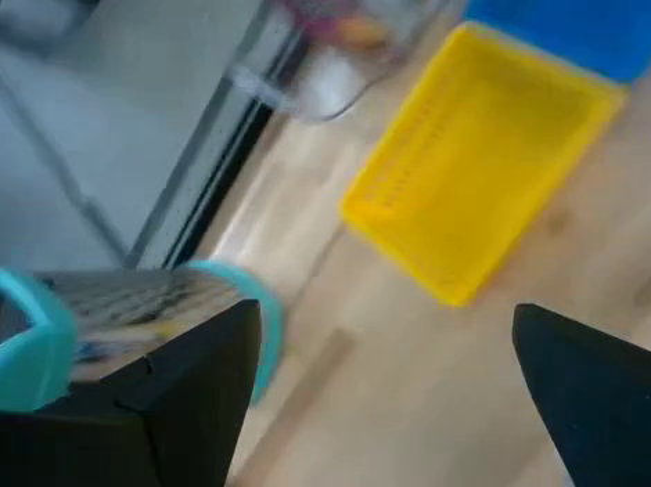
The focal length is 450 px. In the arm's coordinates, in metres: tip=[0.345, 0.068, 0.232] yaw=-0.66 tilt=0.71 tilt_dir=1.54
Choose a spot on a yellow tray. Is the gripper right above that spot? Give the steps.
Yellow tray: pixel (482, 154)
Spot straight below the gripper: (514, 329)
Error right in the image ≈ -0.011 m
Error up in the image ≈ 0.127 m
Image right, in the arm's axes = (cos(yaw), sin(yaw)) = (cos(-0.66), sin(-0.66)) = (0.790, -0.613)
Image up, in the arm's axes = (-sin(yaw), cos(yaw)) = (0.613, 0.790)
Move = error right × image right + error up × image up = -0.011 × (0.790, -0.613) + 0.127 × (0.613, 0.790) = (0.069, 0.107) m
Goal = tip + move = (0.345, 0.068) + (0.069, 0.107) = (0.414, 0.175) m
Distance to move = √(0.069² + 0.107²) = 0.127 m
Lined up (within 0.02 m)? 0.127 ≥ 0.02, so no
